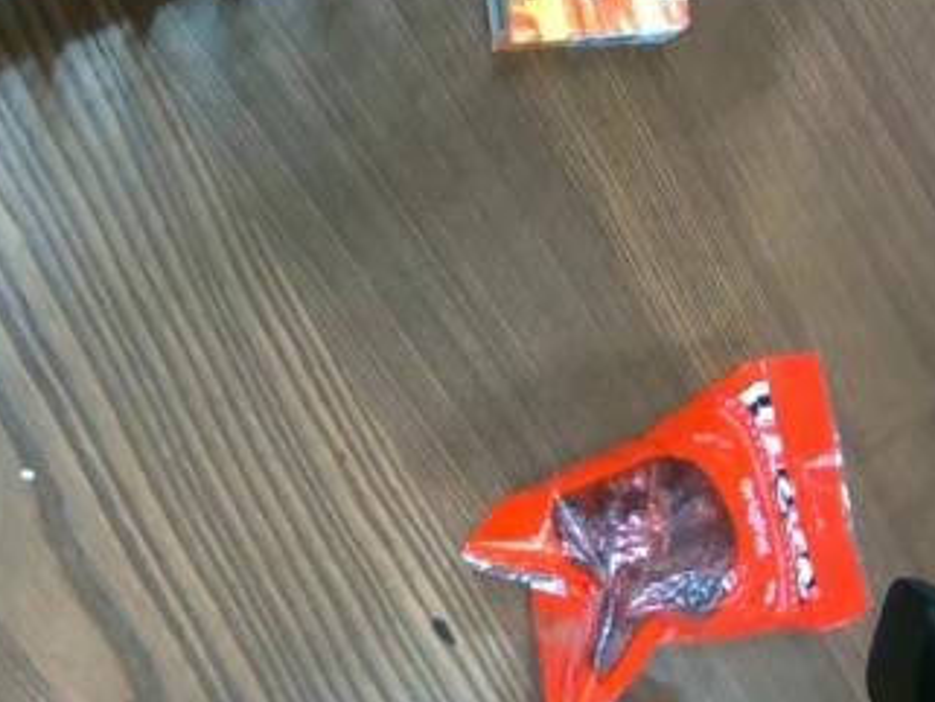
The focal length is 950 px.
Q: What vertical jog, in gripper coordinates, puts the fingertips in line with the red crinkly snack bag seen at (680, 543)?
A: down by 15.8 centimeters
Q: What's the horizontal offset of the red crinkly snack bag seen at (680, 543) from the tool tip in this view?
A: right by 10.3 centimeters
